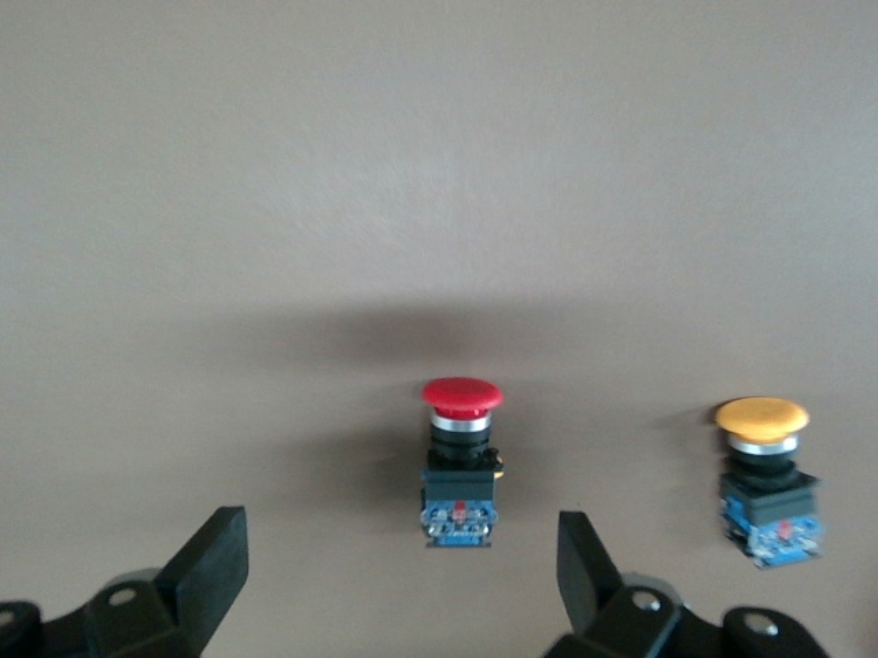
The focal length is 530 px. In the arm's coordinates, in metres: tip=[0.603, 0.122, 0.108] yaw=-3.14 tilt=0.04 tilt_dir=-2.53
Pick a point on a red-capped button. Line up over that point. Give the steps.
Red-capped button: pixel (458, 398)
Spot straight below the gripper: (412, 426)
Error right in the image ≈ 0.022 m
Error up in the image ≈ 0.019 m
Image right, in the arm's axes = (cos(yaw), sin(yaw)) = (cos(-3.14), sin(-3.14)) = (-1.000, -0.002)
Image up, in the arm's axes = (-sin(yaw), cos(yaw)) = (0.002, -1.000)
Move = error right × image right + error up × image up = 0.022 × (-1.000, -0.002) + 0.019 × (0.002, -1.000) = (-0.022, -0.019) m
New position = tip + move = (0.603, 0.122) + (-0.022, -0.019) = (0.581, 0.103) m
Distance to move = √((-0.022)² + (-0.019)²) = 0.029 m
Already lined up (within 0.02 m)? 0.029 ≥ 0.02, so no
